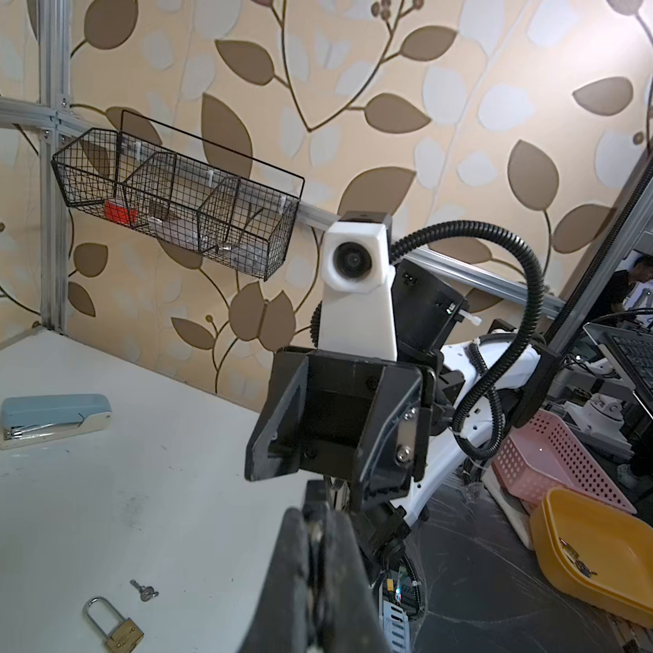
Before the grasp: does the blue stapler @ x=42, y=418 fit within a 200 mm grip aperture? Yes.
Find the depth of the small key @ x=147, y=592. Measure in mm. Looks like 452 mm.
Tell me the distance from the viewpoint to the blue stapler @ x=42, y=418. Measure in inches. The blue stapler @ x=42, y=418 sits about 22.0 in away.
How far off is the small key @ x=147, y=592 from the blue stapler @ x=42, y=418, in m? ~0.297 m
